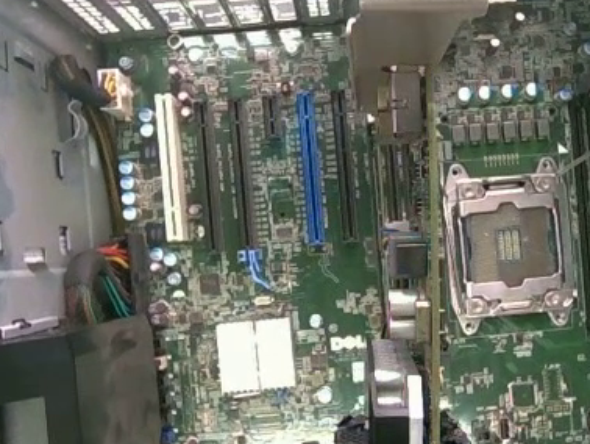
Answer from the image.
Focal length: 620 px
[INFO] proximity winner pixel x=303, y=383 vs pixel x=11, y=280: pixel x=11, y=280
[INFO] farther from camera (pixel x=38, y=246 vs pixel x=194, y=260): pixel x=194, y=260
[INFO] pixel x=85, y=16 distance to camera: 35 centimetres
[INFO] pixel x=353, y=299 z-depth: 37 centimetres
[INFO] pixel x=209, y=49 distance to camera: 39 centimetres
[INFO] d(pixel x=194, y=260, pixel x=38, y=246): 10 centimetres
